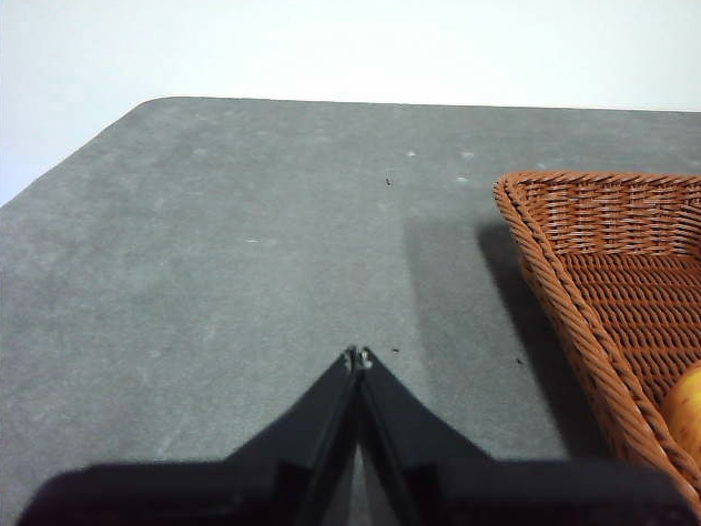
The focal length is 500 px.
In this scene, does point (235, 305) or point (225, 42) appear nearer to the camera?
point (235, 305)

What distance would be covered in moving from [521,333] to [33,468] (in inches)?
10.68

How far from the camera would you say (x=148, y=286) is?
0.350 meters

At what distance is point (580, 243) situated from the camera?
0.380m

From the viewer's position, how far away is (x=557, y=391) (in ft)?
0.909

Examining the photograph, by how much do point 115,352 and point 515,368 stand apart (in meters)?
0.232

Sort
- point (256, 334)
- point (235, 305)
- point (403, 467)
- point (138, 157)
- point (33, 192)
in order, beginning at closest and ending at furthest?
point (403, 467) < point (256, 334) < point (235, 305) < point (33, 192) < point (138, 157)

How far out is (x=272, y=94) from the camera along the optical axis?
717mm

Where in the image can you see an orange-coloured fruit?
(689, 413)

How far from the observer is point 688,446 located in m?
0.204

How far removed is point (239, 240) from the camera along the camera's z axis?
403 mm

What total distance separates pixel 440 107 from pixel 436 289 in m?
0.438

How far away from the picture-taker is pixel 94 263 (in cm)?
37.2

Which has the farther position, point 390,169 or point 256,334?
point 390,169

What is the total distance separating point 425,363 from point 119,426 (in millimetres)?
165

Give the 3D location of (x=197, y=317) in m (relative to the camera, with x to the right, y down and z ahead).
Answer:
(-0.097, 0.035, 0.324)

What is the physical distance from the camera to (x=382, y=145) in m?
0.583

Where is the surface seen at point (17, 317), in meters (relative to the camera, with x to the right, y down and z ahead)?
(-0.209, 0.035, 0.321)
